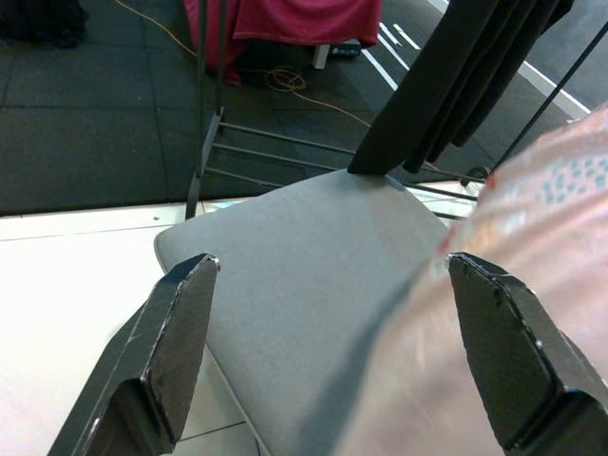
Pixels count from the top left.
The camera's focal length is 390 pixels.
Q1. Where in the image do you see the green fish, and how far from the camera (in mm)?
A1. There isn't a green fish in this view.

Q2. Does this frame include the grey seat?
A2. yes

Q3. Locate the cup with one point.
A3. I can't see the cup here.

